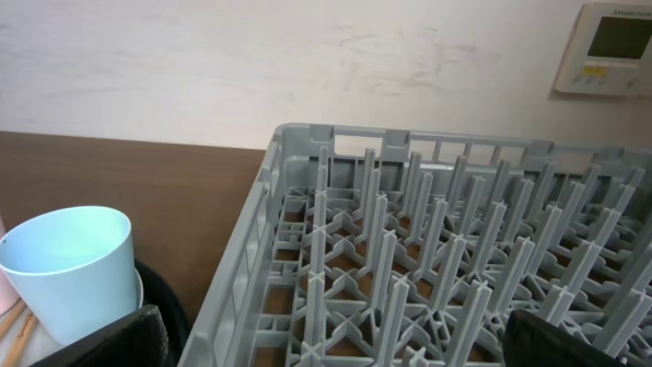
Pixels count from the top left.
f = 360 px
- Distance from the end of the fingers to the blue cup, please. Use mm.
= 259
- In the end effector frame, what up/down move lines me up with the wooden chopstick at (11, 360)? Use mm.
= down 138
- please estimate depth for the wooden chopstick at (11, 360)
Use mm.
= 248
